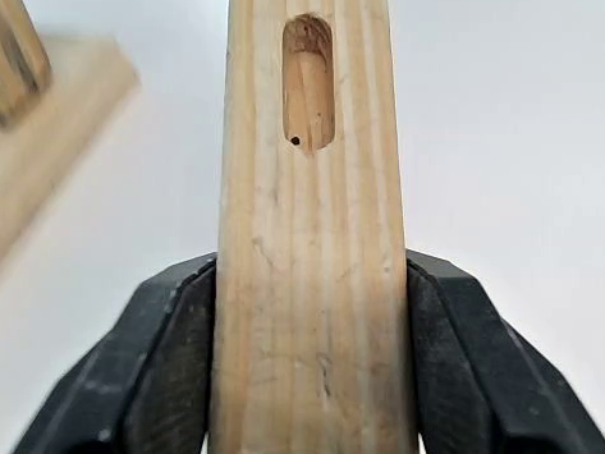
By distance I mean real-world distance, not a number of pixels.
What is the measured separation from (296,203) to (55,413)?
0.056 metres

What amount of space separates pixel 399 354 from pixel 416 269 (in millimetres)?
18

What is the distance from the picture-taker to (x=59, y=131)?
19.6 centimetres

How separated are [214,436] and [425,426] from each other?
3.9 cm

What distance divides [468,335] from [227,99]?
0.246 ft

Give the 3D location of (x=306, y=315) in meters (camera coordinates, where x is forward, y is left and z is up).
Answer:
(0.076, -0.001, -0.018)

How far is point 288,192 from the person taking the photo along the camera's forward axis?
86mm

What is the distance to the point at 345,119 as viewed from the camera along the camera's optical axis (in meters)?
0.094

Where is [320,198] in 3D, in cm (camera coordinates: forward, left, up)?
(8.5, -0.4, 0.6)

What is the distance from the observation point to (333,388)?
0.073 metres

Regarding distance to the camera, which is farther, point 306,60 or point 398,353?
point 306,60

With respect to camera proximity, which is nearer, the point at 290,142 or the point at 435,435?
the point at 435,435

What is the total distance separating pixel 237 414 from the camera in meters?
0.072

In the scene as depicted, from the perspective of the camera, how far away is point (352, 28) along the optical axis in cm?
10.4

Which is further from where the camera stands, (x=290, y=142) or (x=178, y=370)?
(x=290, y=142)

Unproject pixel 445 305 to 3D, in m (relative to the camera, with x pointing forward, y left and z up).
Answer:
(0.064, -0.024, -0.013)

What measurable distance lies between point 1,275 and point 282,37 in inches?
6.50

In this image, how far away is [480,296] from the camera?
0.215ft

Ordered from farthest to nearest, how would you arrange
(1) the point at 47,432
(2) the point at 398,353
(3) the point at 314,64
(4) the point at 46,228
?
(4) the point at 46,228
(3) the point at 314,64
(2) the point at 398,353
(1) the point at 47,432

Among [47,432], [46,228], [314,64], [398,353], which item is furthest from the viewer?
[46,228]

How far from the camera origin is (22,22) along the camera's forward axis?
0.188 meters

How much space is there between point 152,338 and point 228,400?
23 millimetres

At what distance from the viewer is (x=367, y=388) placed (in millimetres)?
73
